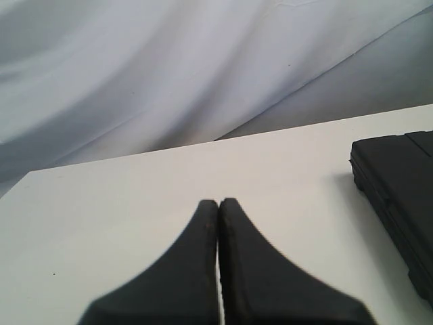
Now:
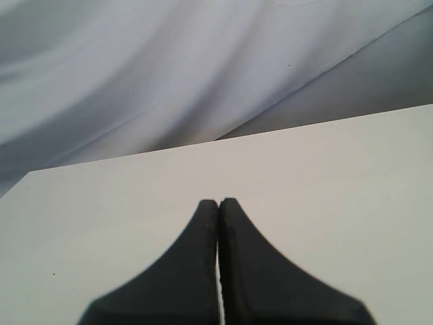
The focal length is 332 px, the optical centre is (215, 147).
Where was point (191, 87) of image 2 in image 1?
[191, 87]
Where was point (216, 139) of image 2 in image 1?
[216, 139]
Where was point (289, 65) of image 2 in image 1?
[289, 65]
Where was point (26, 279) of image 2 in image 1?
[24, 279]
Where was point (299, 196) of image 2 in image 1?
[300, 196]
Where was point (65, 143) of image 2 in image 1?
[65, 143]
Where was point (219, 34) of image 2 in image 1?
[219, 33]
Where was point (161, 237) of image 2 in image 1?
[161, 237]
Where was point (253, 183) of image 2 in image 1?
[253, 182]
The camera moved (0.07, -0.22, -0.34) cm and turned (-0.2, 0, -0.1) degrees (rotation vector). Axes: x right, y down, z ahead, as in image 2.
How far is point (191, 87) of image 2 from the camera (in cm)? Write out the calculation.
In image 1: (191, 87)
Lens distortion: small
With the camera's turn undone = (191, 87) rotated by (0.2, 0, 0.1) degrees = (191, 86)
Parallax in y = 86 − 87 = -1 px, too small to triangulate
Estimated depth ≈ 91.8 cm
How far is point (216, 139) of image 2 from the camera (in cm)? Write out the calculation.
In image 1: (216, 139)
Lens distortion: small
With the camera's turn undone = (216, 139) rotated by (0.2, 0, 0.1) degrees = (216, 138)
Parallax in y = 138 − 139 = -1 px, too small to triangulate
Estimated depth ≈ 100.8 cm
